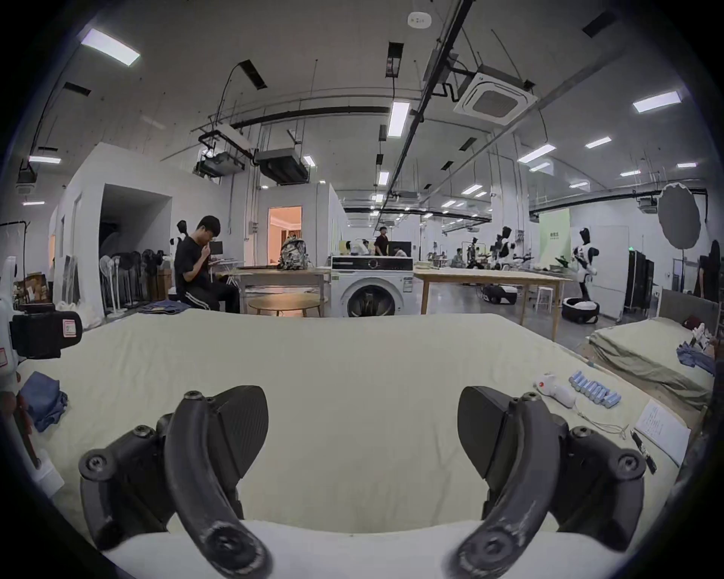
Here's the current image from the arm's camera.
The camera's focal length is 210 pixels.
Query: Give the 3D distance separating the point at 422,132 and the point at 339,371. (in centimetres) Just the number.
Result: 791.3
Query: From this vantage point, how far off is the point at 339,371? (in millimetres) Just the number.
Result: 527
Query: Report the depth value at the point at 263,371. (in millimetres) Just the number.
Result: 496
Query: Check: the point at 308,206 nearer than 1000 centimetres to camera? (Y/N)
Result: Y
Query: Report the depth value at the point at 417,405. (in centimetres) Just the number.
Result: 38.9
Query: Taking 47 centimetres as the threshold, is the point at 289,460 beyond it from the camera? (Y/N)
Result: N
